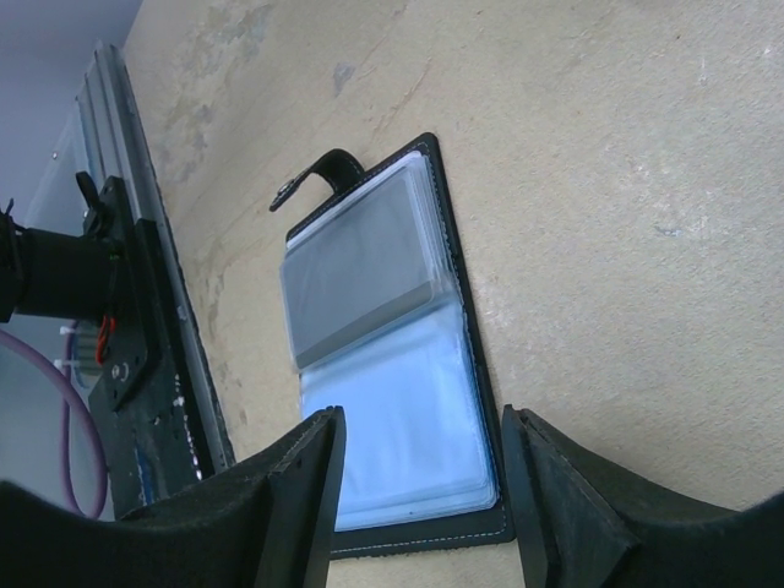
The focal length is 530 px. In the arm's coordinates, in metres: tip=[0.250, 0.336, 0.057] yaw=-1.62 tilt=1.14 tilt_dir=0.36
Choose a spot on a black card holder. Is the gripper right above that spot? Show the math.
Black card holder: pixel (480, 527)
Going straight down, the gripper lands at: (510, 395)
Offset right in the image ~ -0.010 m
Offset up in the image ~ -0.044 m
Image right, in the arm's axes = (cos(yaw), sin(yaw)) = (cos(-1.62), sin(-1.62)) = (-0.049, -0.999)
Image up, in the arm's axes = (-sin(yaw), cos(yaw)) = (0.999, -0.049)
Move = offset right * image right + offset up * image up = -0.010 * (-0.049, -0.999) + (-0.044) * (0.999, -0.049) = (-0.043, 0.012) m
New position = tip + move = (0.250, 0.336) + (-0.043, 0.012) = (0.207, 0.348) m
Length of the move = sqrt((-0.043)**2 + 0.012**2) = 0.045 m
Lined up (within 0.02 m)? 0.045 >= 0.02, so no
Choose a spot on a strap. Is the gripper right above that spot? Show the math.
Strap: pixel (336, 165)
Going straight down, the gripper lands at: (510, 395)
Offset right in the image ~ -0.085 m
Offset up in the image ~ 0.106 m
Image right, in the arm's axes = (cos(yaw), sin(yaw)) = (cos(-1.62), sin(-1.62)) = (-0.049, -0.999)
Image up, in the arm's axes = (-sin(yaw), cos(yaw)) = (0.999, -0.049)
Move = offset right * image right + offset up * image up = -0.085 * (-0.049, -0.999) + 0.106 * (0.999, -0.049) = (0.110, 0.080) m
New position = tip + move = (0.250, 0.336) + (0.110, 0.080) = (0.360, 0.416) m
Length of the move = sqrt(0.110**2 + 0.080**2) = 0.136 m
Lined up (within 0.02 m)? 0.136 >= 0.02, so no
